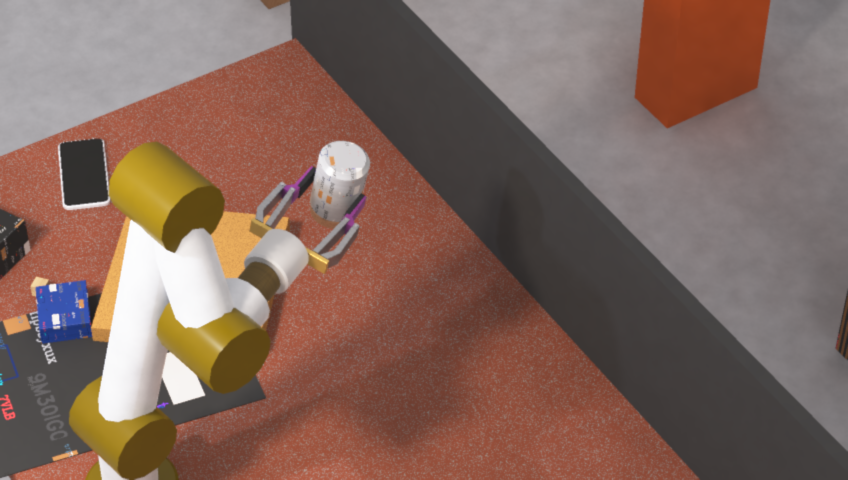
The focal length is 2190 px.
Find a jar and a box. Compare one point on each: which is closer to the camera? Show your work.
Jar: pixel (338, 181), depth ≈ 275.1 cm
Box: pixel (63, 311), depth ≈ 305.4 cm
Comparison: 275.1 < 305.4
Closer: jar
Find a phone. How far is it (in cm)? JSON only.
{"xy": [83, 174], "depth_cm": 328.4}
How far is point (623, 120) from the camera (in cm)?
473.4
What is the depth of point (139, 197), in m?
2.53
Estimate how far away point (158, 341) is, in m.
2.65
